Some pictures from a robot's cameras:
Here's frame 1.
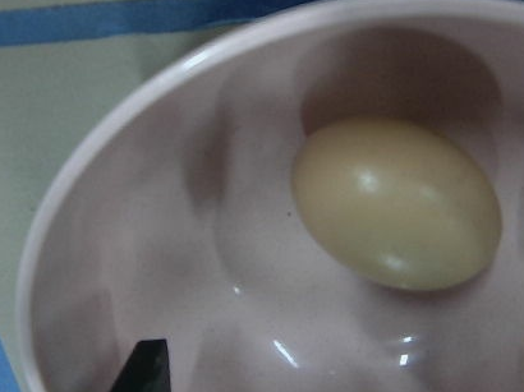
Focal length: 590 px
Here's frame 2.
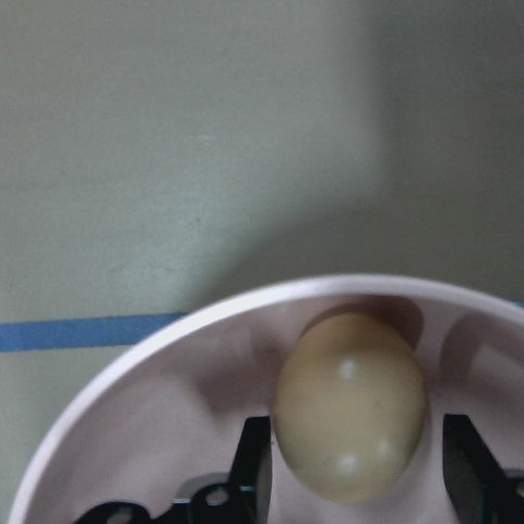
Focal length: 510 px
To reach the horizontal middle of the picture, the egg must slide left.
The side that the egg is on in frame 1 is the right.
